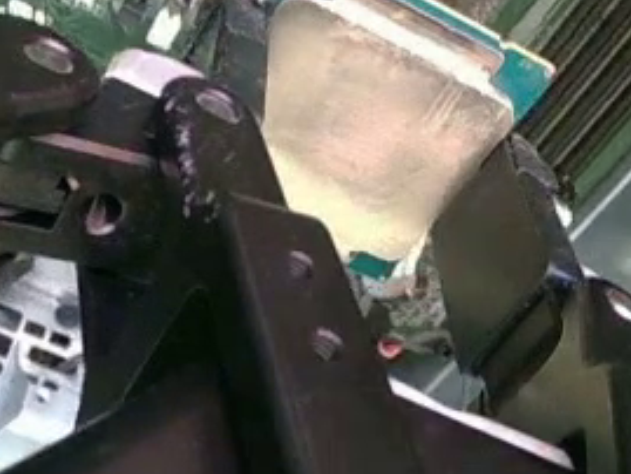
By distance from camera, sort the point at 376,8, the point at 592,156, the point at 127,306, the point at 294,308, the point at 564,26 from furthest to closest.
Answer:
the point at 592,156
the point at 564,26
the point at 376,8
the point at 127,306
the point at 294,308

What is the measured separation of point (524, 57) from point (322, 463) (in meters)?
0.093

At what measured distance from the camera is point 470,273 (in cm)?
14.4

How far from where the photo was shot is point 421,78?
5.56 inches

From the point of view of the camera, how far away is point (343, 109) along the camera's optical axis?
145mm

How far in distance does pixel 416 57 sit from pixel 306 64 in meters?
0.017

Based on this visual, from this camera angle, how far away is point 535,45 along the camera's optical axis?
0.274m

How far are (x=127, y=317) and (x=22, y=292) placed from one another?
0.860 ft

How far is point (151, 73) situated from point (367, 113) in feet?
0.127

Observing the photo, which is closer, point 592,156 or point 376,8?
point 376,8

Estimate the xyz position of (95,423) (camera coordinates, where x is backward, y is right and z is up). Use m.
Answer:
(-0.073, -0.017, -0.014)

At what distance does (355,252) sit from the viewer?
0.541 ft

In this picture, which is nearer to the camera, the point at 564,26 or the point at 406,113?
the point at 406,113

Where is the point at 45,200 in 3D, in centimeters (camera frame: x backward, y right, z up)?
(-10.3, -3.0, 0.4)

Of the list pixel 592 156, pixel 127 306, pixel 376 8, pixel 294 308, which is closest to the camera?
pixel 294 308

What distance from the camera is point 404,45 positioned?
138 millimetres

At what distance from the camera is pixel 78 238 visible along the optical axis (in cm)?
10.6

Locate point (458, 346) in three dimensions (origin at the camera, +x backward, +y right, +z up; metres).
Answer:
(-0.138, 0.021, -0.016)

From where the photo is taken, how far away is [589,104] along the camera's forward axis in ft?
0.934

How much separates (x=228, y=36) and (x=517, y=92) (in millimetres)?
47

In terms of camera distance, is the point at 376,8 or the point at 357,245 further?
the point at 357,245

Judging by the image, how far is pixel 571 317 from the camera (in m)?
0.118
